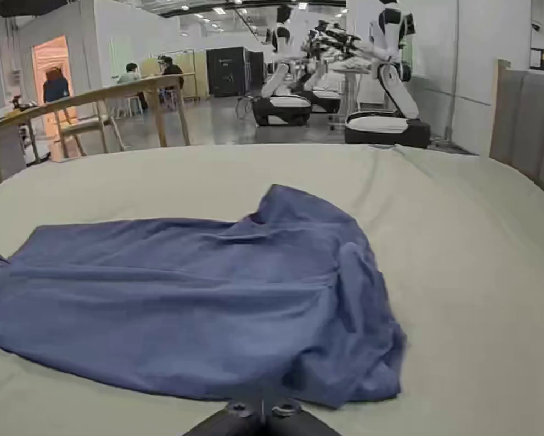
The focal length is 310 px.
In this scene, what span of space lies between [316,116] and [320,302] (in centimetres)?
446.7

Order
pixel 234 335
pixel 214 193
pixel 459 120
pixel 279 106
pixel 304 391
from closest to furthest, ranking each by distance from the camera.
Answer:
pixel 304 391 → pixel 234 335 → pixel 214 193 → pixel 459 120 → pixel 279 106

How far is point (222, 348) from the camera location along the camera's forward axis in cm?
27.7

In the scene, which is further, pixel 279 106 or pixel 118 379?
pixel 279 106

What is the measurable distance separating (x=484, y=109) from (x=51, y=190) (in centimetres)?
315.4

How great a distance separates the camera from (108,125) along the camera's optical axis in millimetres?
2945

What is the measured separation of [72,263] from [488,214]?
77.8 cm

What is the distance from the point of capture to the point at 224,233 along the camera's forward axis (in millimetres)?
472

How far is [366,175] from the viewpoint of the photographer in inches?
29.55

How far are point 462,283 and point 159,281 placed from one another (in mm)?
405

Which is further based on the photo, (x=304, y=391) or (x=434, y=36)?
(x=434, y=36)

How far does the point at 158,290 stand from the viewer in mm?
363

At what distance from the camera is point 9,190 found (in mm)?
880

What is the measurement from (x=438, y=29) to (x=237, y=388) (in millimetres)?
3847

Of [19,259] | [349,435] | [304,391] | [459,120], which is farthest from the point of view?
[459,120]

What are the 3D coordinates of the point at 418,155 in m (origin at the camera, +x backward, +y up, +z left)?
(-0.937, 0.210, -0.471)

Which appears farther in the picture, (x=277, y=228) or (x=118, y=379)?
(x=277, y=228)

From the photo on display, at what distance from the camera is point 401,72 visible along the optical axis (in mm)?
2232

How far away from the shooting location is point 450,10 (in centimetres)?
244.7

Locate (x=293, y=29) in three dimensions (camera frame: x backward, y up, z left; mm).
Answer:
(-3418, 2313, -270)

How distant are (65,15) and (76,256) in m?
7.816

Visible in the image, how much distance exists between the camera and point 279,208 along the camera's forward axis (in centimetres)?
48.9

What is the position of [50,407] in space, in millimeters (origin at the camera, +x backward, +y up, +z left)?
(-208, -173, 212)
